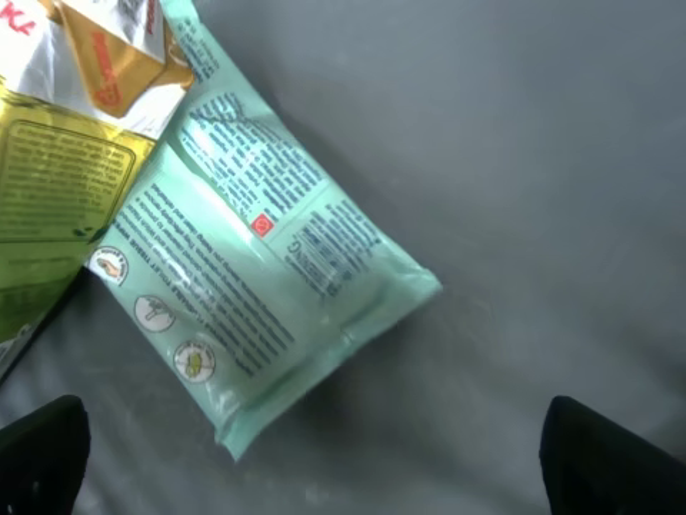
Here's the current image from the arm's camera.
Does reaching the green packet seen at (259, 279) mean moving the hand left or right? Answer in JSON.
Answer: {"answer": "left"}
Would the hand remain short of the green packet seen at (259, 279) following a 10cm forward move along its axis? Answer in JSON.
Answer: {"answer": false}
